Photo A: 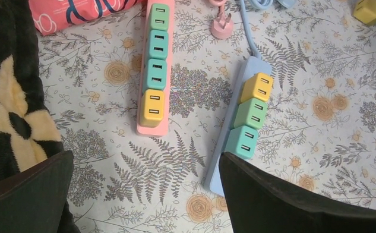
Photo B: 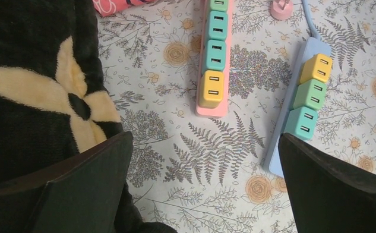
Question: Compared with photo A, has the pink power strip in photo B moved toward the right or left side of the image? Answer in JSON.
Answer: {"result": "right"}

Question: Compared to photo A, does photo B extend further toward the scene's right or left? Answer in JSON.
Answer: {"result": "left"}

